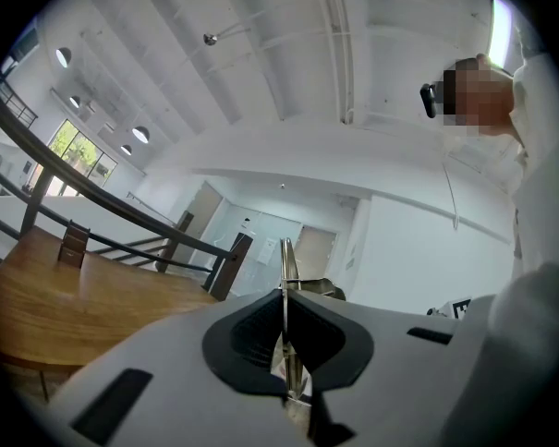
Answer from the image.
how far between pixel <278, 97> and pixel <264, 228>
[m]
~3.087 meters
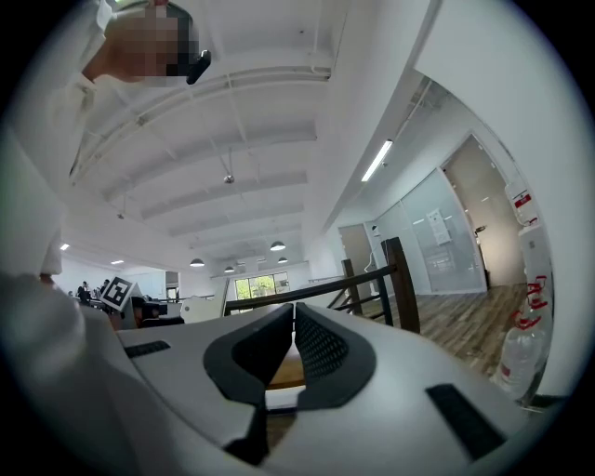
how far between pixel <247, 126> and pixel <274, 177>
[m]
~1.535 meters
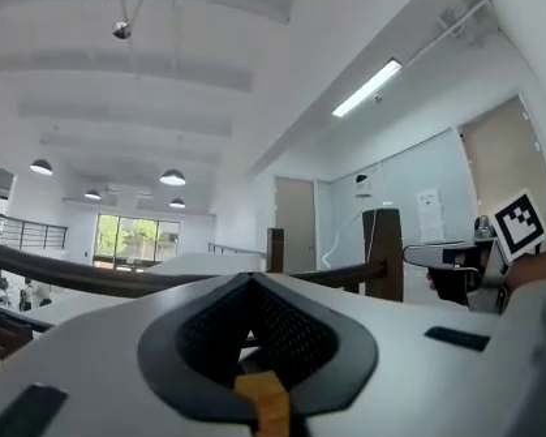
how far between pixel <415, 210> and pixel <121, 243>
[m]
~6.972 meters
